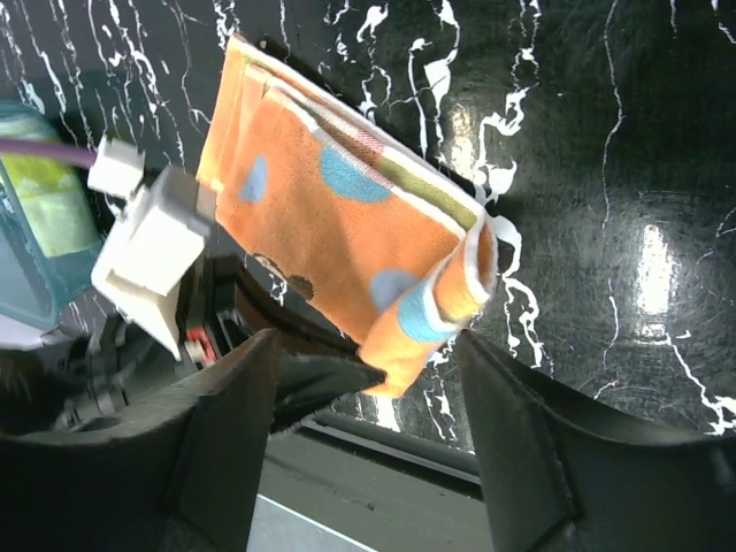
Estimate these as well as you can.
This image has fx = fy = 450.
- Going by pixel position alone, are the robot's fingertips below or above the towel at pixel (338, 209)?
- below
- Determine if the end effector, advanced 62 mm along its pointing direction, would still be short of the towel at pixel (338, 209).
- yes
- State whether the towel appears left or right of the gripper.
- left
